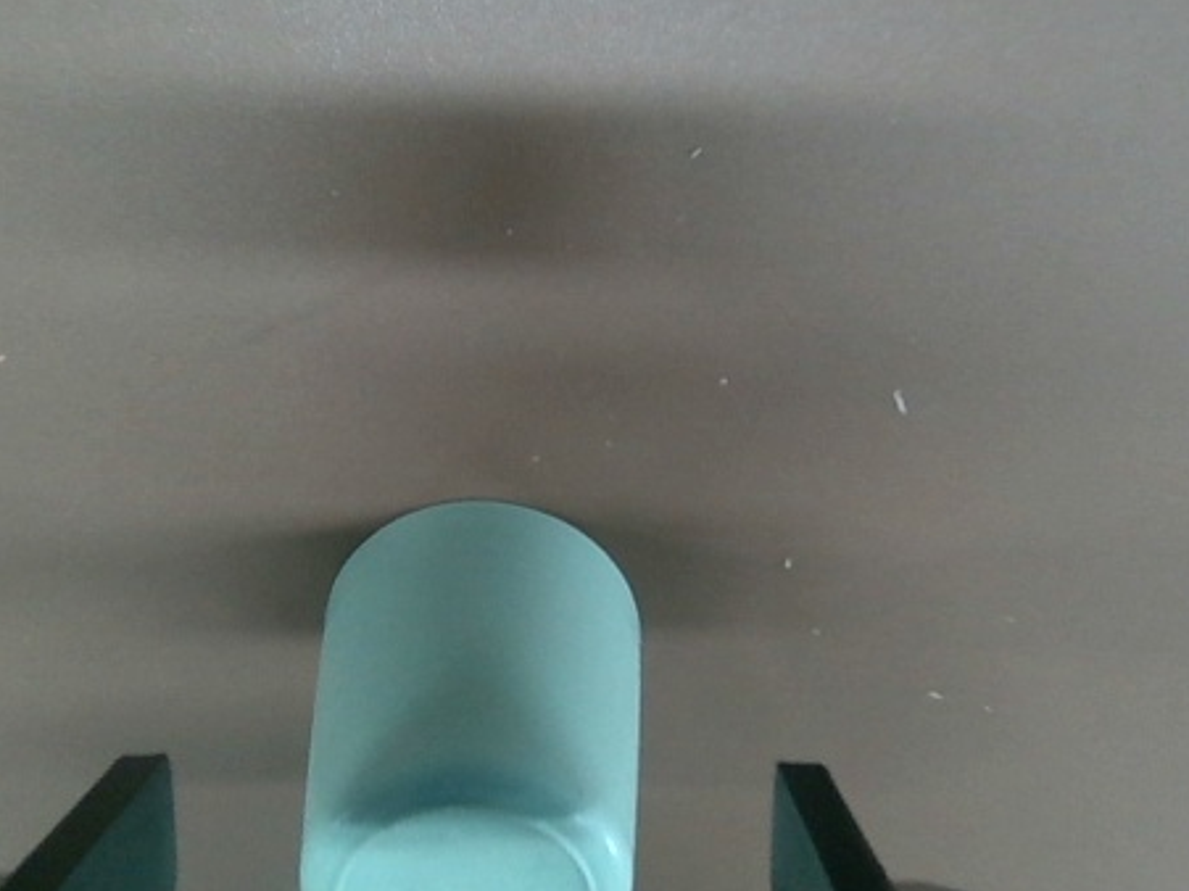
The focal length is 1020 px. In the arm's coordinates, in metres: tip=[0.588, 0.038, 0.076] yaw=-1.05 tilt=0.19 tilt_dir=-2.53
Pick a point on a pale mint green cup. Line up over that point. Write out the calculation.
Pale mint green cup: pixel (473, 757)
Going straight down, the gripper lands at: (485, 786)
Offset right in the picture ≈ -0.001 m
Offset up in the picture ≈ 0.005 m
Picture right, in the arm's axes = (cos(yaw), sin(yaw)) = (cos(-1.05), sin(-1.05)) = (0.498, -0.867)
Picture up, in the arm's axes = (-sin(yaw), cos(yaw)) = (0.867, 0.498)
Move = offset right × picture right + offset up × picture up = -0.001 × (0.498, -0.867) + 0.005 × (0.867, 0.498) = (0.004, 0.003) m
Target = tip + move = (0.588, 0.038) + (0.004, 0.003) = (0.592, 0.041) m
Length of the move = √(0.004² + 0.003²) = 0.005 m
Lined up to begin with (within 0.02 m)? 0.005 < 0.02, so yes
